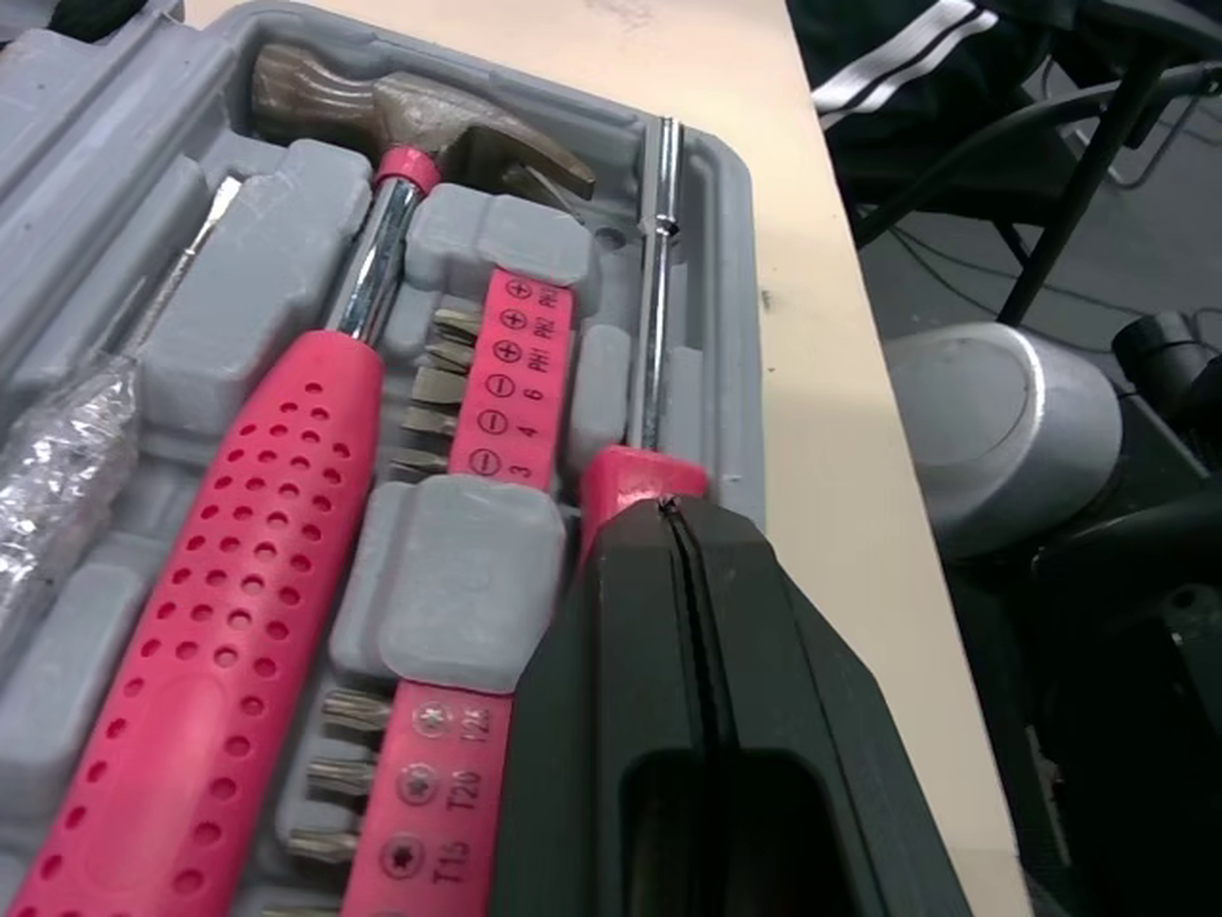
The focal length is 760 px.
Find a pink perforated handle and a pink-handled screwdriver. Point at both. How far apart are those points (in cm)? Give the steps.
Pink perforated handle: at (155, 822), depth ~ 8.0 cm
Pink-handled screwdriver: at (625, 476), depth ~ 11.4 cm
Difference across the image ~ 6.3 cm
Depth difference = 11.4 - 8.0 = 3.4 cm
Distance = sqrt(difference across the image**2 + depth difference**2) = sqrt(6.3**2 + 3.4**2) = 7.2 cm
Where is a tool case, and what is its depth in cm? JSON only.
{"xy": [125, 128], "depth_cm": 13.4}
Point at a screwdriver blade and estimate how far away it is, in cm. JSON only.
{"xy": [434, 386], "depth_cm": 12.9}
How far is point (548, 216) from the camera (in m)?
0.152
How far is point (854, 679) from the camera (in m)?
0.064
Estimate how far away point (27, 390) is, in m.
0.105
